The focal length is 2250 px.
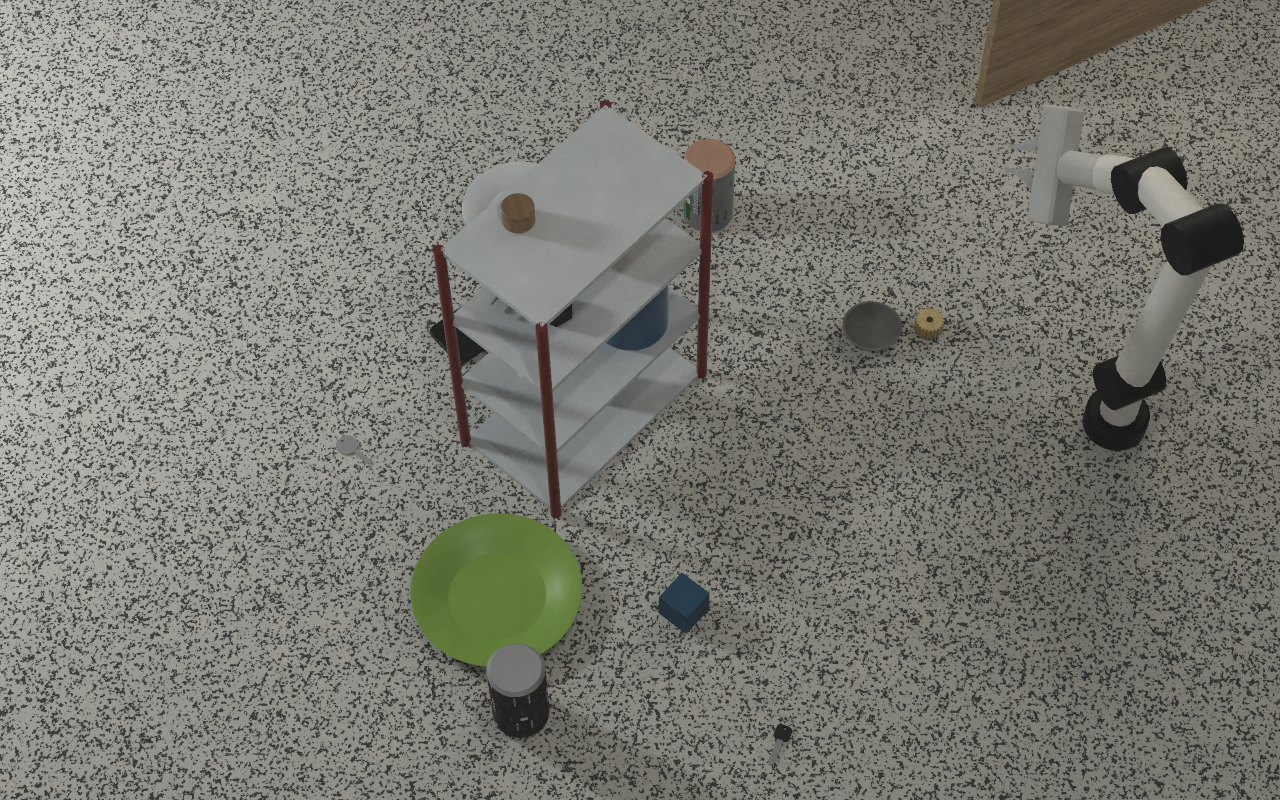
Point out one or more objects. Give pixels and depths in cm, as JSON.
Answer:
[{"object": "can", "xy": [518, 690], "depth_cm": 250.0}, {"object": "plate", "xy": [495, 587], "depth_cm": 270.0}]

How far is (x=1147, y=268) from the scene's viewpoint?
2.946 meters

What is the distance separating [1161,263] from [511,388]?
2.926ft

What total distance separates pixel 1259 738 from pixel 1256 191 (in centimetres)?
79.5

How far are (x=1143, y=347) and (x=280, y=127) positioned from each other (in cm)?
121.3

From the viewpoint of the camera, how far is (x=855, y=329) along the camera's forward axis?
2.893 m

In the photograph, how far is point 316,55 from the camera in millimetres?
3148

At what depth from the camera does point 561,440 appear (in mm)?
2648

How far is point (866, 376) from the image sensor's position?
2860 mm

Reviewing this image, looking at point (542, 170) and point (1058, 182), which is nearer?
point (542, 170)

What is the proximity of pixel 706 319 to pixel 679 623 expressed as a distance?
0.374 meters

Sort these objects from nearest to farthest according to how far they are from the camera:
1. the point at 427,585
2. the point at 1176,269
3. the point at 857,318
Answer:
the point at 1176,269
the point at 427,585
the point at 857,318

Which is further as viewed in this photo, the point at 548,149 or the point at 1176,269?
the point at 548,149

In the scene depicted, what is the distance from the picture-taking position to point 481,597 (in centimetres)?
269.3

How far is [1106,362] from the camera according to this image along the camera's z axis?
271.1 centimetres

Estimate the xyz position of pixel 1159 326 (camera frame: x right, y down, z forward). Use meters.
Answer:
(0.591, -0.084, 2.562)

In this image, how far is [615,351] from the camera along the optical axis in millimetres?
2714

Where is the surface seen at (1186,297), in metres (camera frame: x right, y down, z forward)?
(0.606, -0.114, 2.498)
